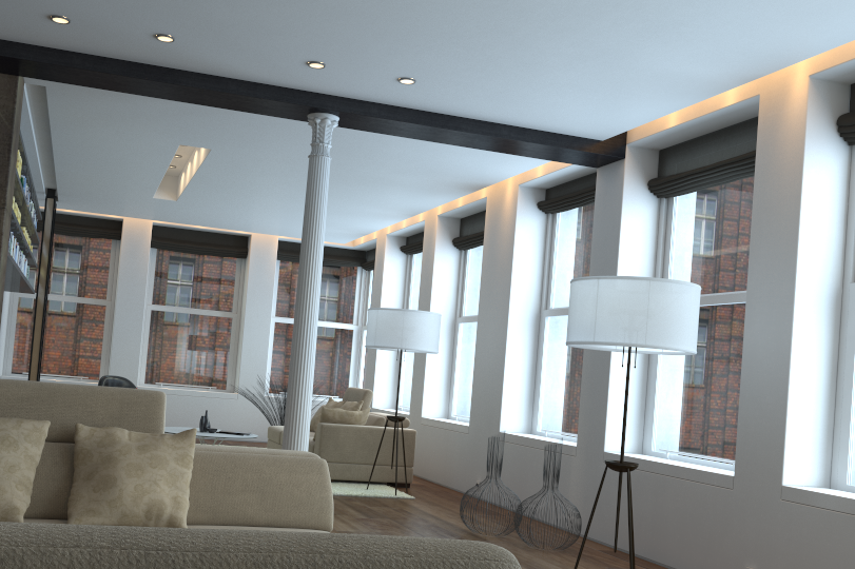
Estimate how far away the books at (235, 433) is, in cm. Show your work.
Edge pixels: (216, 431), (250, 435)
Physical span ≈ 34.2 cm
Span in the image = √((250 - 216)² + (435 - 431)²) = 34 px
Focal length ≈ 930 px
Depth = focal length × physical span / span in the image = 930 × 34.2 / 34 = 935.5 cm
